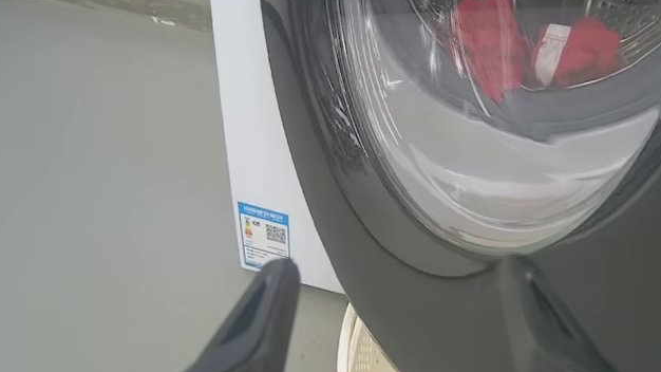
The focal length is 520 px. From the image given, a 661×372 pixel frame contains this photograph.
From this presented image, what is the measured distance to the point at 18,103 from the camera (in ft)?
3.312

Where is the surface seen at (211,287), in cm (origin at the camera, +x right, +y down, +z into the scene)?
(-15.7, 14.0, 70.7)

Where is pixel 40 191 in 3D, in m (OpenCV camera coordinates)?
(-0.442, 0.012, 0.846)

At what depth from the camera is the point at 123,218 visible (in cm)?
80.8

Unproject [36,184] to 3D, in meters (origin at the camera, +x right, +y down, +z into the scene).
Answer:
(-0.456, 0.001, 0.861)

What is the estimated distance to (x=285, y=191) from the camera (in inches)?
23.46

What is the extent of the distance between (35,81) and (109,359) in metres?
0.671

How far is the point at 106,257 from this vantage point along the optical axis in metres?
0.746

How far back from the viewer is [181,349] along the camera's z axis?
0.627m

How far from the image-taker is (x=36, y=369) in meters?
0.605

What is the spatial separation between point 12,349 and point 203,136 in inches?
17.62

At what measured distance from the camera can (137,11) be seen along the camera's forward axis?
4.160 feet

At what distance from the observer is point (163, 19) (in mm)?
1275

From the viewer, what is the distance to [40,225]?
0.792 metres
